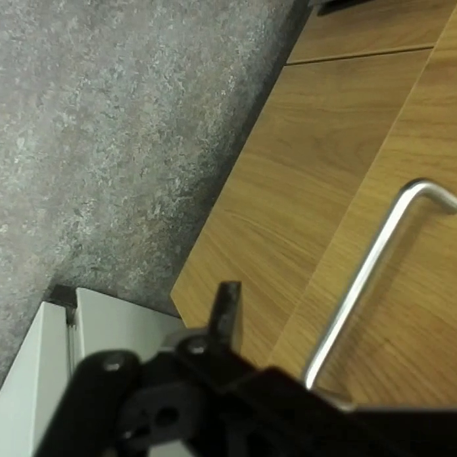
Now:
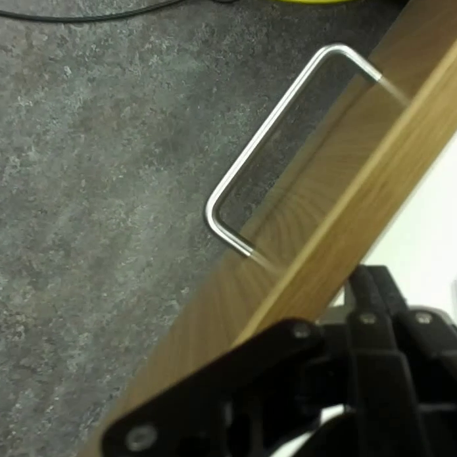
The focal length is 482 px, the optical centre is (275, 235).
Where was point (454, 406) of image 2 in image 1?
on the gripper
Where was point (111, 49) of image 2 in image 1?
out of view
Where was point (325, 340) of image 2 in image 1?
on the gripper
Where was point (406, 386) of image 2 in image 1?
on the gripper
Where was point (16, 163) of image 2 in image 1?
out of view
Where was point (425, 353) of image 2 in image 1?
on the gripper
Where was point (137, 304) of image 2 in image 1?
out of view
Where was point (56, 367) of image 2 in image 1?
out of view
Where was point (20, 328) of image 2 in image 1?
out of view
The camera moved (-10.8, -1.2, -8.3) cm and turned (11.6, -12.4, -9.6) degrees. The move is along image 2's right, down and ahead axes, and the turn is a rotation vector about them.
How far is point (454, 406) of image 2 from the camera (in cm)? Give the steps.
Match in image 1: it moves with the camera, so can't triangulate
Estimated depth ≈ 9.6 cm
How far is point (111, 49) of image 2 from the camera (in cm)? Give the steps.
Match in image 1: out of view, so can't triangulate
Estimated depth ≈ 94.5 cm
